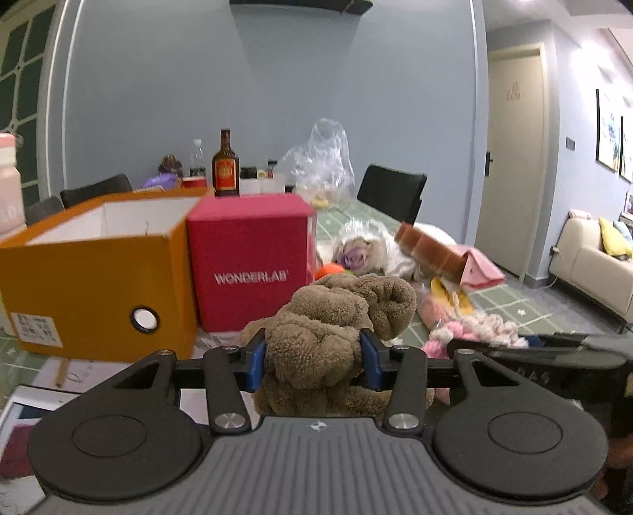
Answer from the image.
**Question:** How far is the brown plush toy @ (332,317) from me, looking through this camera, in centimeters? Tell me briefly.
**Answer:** The distance between the lens and the brown plush toy @ (332,317) is 13.6 centimeters.

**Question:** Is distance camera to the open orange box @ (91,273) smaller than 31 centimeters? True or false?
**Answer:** True

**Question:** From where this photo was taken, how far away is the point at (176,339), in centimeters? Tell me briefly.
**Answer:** The point at (176,339) sits 21.4 centimeters from the camera.

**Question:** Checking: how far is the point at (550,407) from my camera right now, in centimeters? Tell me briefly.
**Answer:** Relative to the camera, the point at (550,407) sits at a depth of 5.0 centimeters.

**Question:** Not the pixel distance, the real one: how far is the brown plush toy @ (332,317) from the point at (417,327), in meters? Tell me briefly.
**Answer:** distance from the brown plush toy @ (332,317) to the point at (417,327) is roughly 0.191 meters

